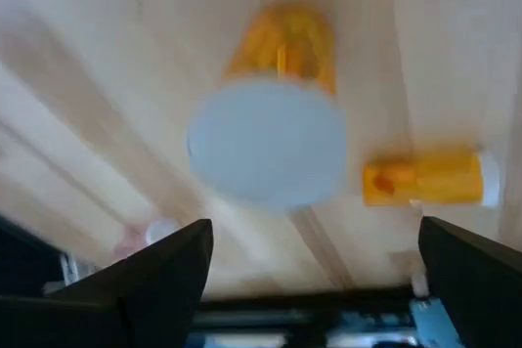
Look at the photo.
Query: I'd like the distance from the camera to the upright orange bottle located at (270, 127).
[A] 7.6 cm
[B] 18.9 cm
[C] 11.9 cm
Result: A
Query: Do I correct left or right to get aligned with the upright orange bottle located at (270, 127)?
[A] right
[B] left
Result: B
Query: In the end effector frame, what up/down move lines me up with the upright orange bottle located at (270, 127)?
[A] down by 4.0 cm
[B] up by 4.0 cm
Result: B
